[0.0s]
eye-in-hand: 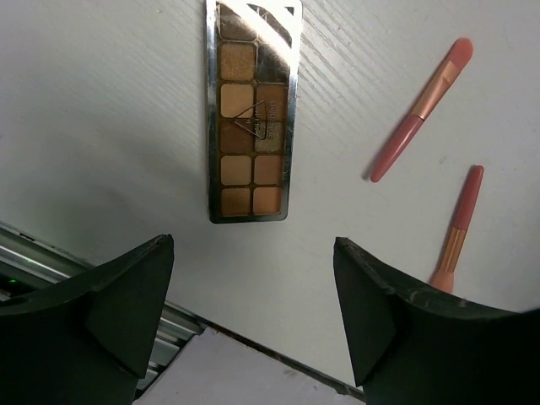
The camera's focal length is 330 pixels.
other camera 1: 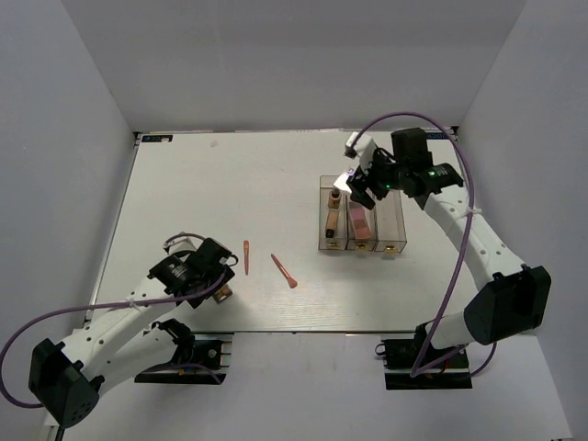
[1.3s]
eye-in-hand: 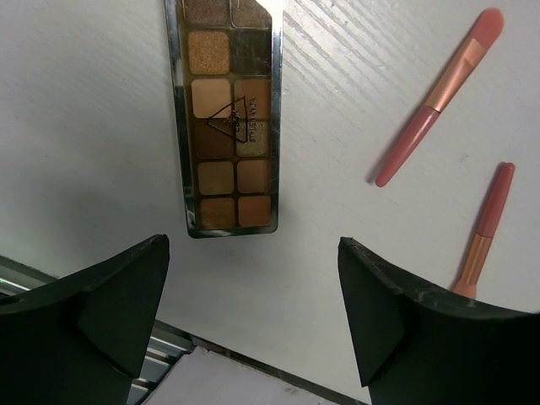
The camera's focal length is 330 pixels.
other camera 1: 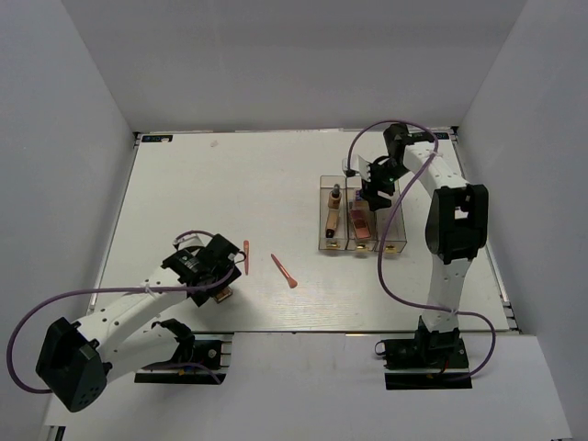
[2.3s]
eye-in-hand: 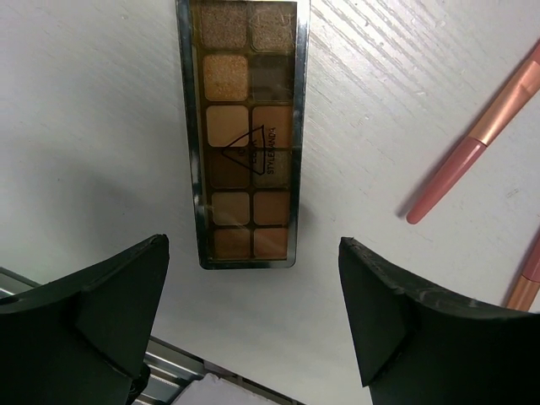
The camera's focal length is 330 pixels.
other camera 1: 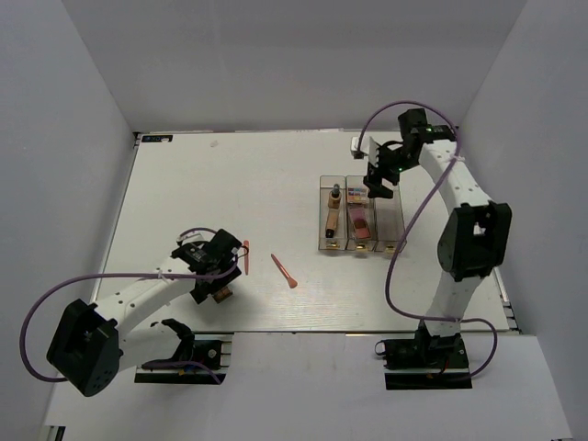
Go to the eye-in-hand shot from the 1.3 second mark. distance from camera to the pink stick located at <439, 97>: 17.8 centimetres.
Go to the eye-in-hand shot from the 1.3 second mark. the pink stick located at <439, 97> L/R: Right.
